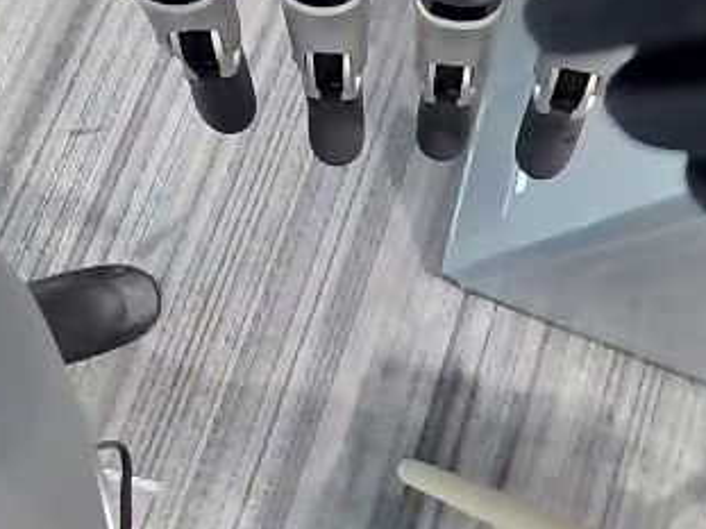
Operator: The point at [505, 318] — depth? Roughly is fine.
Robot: It's about 68 centimeters away.
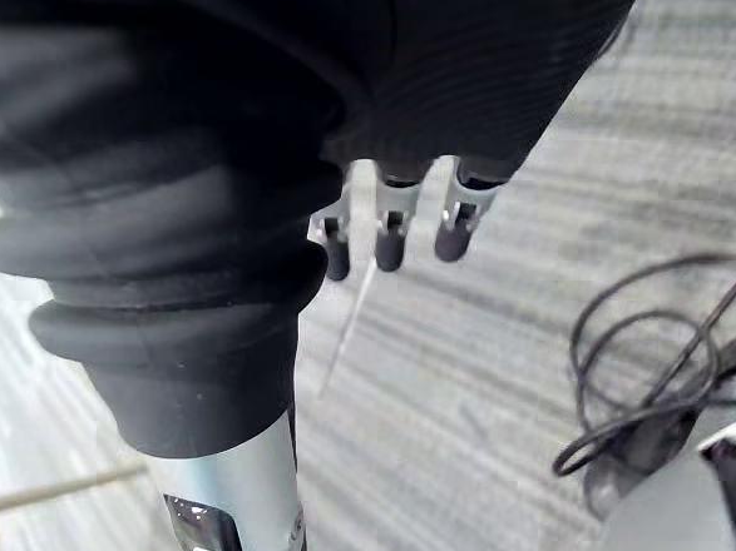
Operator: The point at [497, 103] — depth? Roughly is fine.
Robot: It's about 8 centimeters away.
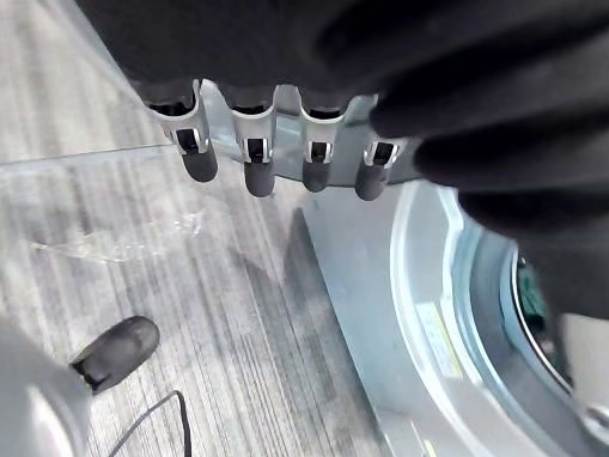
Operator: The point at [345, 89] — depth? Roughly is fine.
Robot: It's about 8 centimeters away.
